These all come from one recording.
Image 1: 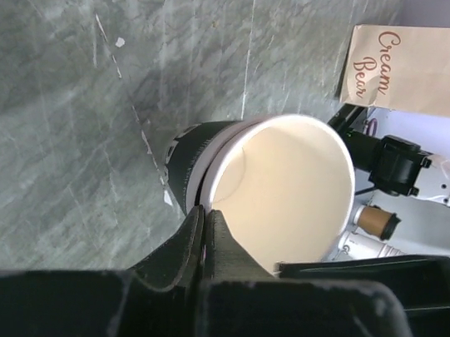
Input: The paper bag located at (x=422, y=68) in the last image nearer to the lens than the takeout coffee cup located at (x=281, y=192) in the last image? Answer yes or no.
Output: No
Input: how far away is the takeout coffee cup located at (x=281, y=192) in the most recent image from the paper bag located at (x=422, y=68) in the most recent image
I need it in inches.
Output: 13.8 inches
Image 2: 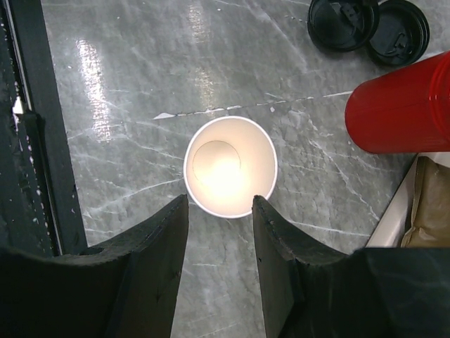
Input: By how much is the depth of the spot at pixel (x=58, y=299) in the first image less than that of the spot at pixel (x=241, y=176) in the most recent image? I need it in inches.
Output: 12.5 inches
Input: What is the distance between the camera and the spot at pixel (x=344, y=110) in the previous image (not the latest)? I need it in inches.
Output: 22.2 inches
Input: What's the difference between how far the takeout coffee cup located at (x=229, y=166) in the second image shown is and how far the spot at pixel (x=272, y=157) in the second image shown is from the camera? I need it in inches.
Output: 3.8 inches
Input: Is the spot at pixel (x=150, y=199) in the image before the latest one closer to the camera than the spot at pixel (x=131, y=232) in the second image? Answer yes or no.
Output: No
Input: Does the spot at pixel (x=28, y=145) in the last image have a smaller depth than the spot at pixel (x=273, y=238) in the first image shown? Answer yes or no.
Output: No
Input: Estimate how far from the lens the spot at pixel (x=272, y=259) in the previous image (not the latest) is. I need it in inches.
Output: 7.3 inches
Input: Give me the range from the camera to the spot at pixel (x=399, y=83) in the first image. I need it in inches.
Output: 17.9 inches
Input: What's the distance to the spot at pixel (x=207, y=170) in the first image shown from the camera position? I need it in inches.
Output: 5.9 inches
